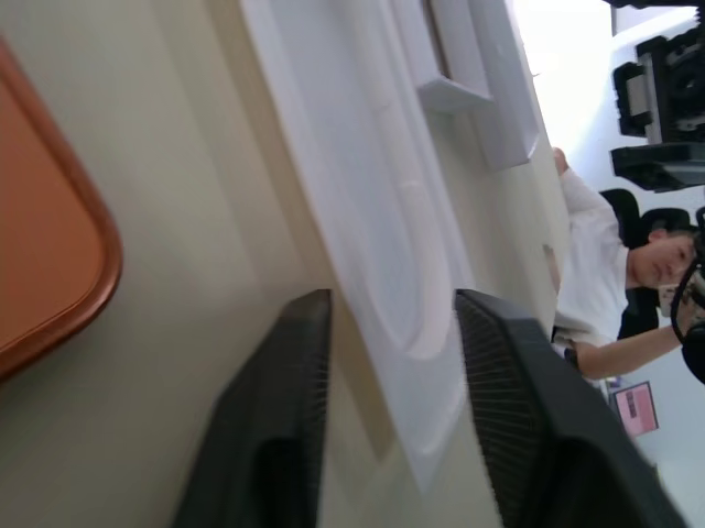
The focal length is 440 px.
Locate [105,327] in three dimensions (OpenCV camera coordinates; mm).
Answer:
(-39, 9, 67)

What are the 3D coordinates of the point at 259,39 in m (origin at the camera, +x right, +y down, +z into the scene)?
(-0.024, -0.057, 0.107)

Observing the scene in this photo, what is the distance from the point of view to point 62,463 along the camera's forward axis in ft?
0.200

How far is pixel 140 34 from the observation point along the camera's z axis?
0.275 ft

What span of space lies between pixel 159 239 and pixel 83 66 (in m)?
0.032

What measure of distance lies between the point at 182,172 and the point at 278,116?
34 millimetres

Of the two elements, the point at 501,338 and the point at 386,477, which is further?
the point at 386,477

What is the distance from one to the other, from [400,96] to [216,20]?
0.090m

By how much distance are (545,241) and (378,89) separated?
1.025 feet

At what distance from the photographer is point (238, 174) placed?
0.099 meters

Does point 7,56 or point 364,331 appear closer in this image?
point 7,56

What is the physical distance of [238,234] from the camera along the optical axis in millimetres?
92

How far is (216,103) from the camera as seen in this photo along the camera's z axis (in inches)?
3.92

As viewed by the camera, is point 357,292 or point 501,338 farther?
point 357,292

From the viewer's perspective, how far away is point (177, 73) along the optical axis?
0.090 metres

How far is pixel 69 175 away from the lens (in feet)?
0.201

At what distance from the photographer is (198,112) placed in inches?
3.61

